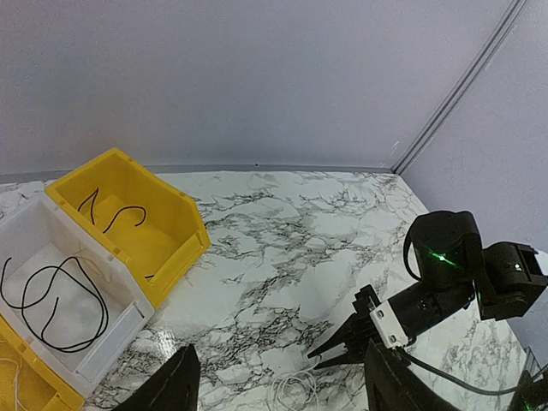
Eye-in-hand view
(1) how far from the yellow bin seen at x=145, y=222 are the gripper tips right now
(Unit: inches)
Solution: Approx. 13 in.
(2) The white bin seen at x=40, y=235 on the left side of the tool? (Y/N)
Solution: Y.
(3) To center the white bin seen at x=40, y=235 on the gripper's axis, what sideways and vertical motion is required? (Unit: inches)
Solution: 11 in left, 2 in down.
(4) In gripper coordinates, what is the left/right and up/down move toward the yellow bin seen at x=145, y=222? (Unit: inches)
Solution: 7 in left, 3 in down.
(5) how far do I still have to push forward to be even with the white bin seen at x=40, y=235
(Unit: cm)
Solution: Approx. 16 cm.
